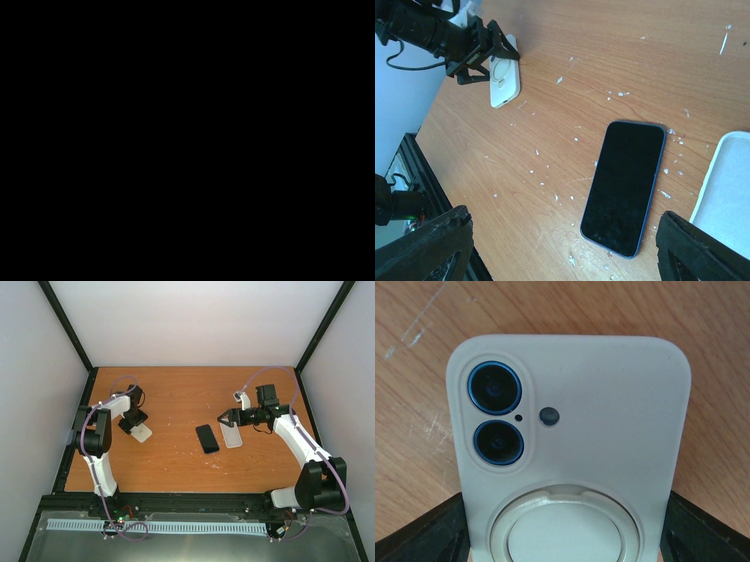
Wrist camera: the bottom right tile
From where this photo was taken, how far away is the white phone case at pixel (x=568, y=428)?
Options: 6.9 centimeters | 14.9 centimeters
6.9 centimeters

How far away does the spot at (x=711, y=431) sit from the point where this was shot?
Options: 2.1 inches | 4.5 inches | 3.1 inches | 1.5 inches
3.1 inches

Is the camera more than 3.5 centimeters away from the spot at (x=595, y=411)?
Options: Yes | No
Yes

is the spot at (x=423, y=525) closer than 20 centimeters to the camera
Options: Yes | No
Yes

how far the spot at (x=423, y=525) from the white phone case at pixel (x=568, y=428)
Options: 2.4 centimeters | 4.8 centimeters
4.8 centimeters

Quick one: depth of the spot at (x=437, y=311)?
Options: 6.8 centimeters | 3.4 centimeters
6.8 centimeters

